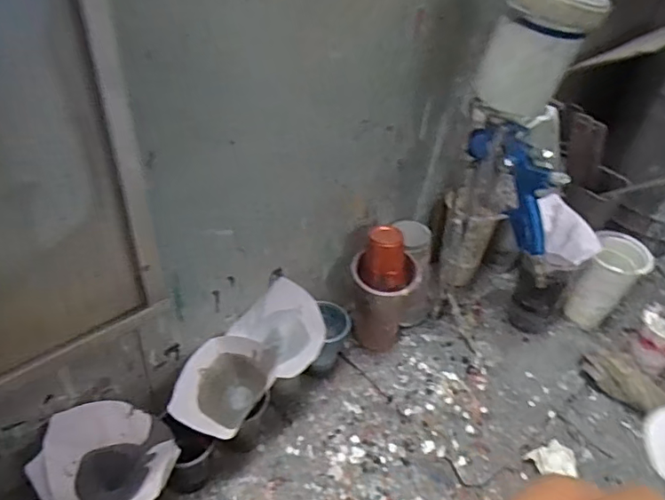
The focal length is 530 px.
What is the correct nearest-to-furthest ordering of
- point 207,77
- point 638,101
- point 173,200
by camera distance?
1. point 207,77
2. point 173,200
3. point 638,101

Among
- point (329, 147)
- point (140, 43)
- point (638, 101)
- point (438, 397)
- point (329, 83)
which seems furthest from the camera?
point (638, 101)

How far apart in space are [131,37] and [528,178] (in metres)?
0.456

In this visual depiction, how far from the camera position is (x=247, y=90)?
47.7cm

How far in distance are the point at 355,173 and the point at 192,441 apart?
0.374 metres

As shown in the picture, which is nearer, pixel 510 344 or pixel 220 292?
pixel 220 292

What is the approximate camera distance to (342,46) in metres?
0.525

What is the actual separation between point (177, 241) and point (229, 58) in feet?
0.601

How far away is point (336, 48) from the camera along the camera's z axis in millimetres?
519

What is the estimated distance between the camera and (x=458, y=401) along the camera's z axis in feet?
2.462

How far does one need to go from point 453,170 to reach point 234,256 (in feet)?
1.348

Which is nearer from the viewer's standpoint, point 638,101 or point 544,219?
point 544,219

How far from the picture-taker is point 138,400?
0.589 m

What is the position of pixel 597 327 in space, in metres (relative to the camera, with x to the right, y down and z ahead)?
(0.444, 0.129, 0.892)

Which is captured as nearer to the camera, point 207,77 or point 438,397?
point 207,77

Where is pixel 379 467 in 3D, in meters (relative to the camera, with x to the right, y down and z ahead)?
(0.060, 0.280, 0.681)

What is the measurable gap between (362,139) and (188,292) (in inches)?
10.81

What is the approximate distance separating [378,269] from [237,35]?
369mm

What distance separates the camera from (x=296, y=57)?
0.490 metres

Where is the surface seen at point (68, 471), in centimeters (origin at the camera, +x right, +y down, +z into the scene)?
(-26.5, 22.2, 52.2)

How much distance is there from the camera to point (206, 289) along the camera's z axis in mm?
587

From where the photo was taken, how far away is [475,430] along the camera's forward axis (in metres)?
0.719

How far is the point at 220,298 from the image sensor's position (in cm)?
61.1
